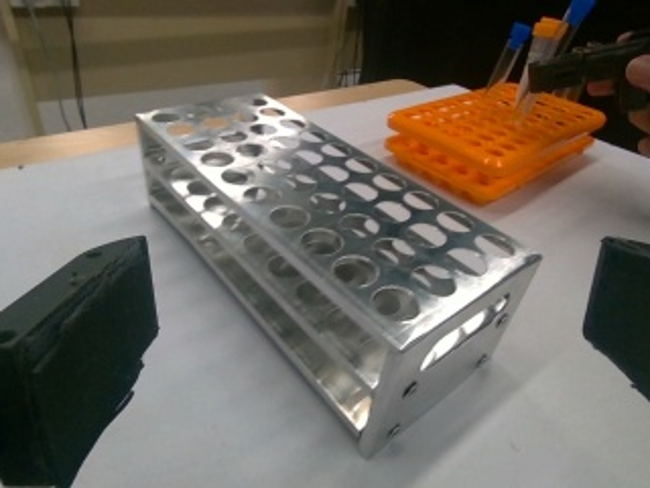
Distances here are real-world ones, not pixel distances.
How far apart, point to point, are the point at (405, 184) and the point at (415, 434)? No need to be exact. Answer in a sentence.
A straight line from the point at (405, 184) to the point at (415, 434) would be 5 inches long.
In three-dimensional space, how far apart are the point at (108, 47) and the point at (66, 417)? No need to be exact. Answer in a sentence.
A straight line from the point at (108, 47) to the point at (66, 417) would be 63 inches long.
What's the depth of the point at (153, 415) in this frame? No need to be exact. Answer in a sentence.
In this image, the depth of the point at (153, 415) is roughly 8 inches.
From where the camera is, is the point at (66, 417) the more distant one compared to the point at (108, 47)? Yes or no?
No
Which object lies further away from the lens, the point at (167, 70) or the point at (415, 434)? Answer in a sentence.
From the camera's viewpoint, the farther of the point at (167, 70) and the point at (415, 434) is the point at (167, 70).
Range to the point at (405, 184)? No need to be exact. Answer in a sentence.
The point at (405, 184) appears at a camera distance of 10 inches.
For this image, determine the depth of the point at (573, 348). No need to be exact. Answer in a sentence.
In this image, the depth of the point at (573, 348) is roughly 10 inches.
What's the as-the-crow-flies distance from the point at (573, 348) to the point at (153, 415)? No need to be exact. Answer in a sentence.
From the point at (573, 348) to the point at (153, 415) it is 9 inches.
